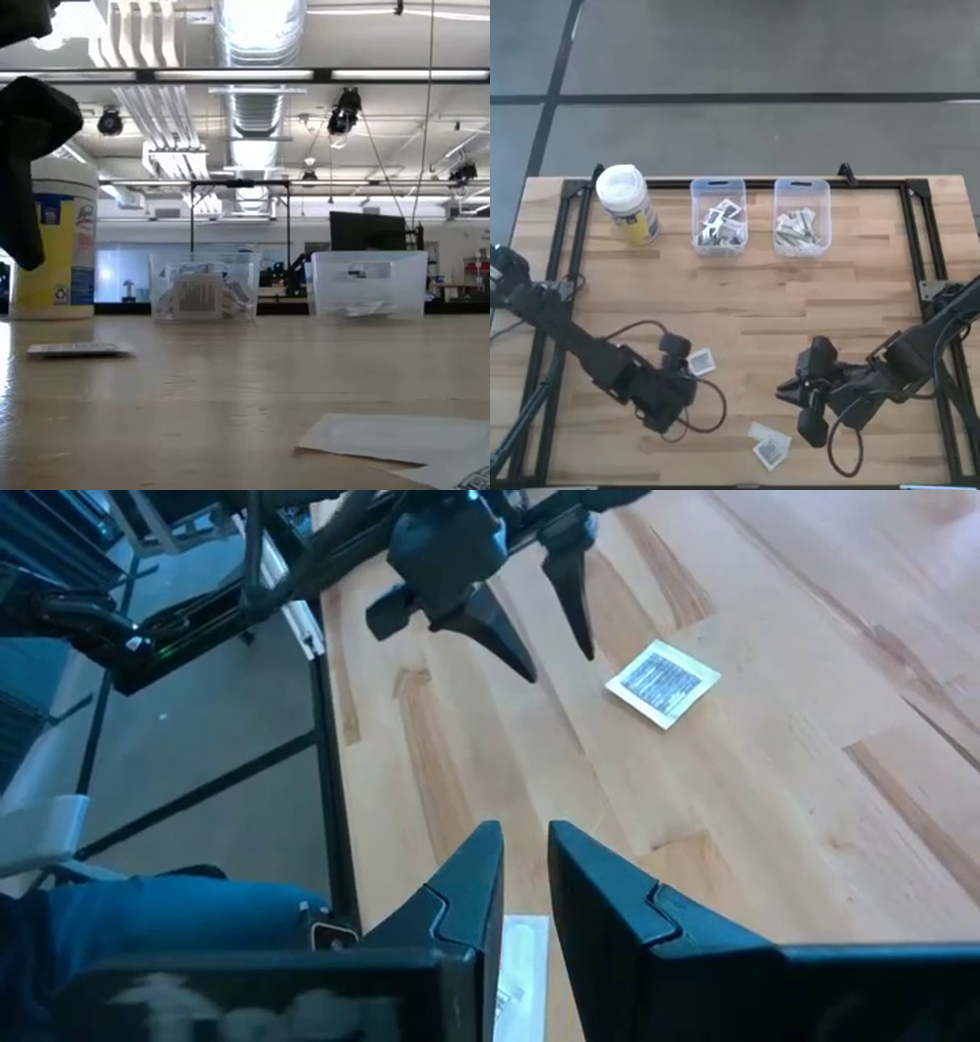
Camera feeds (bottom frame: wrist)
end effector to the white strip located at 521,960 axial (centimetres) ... 13.5
